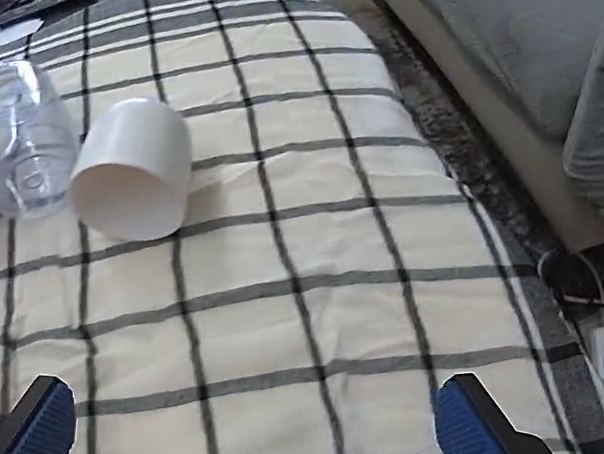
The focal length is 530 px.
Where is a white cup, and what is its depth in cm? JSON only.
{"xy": [129, 182], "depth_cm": 27.4}
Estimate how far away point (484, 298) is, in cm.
26.7
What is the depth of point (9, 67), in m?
0.337
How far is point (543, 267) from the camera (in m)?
0.771
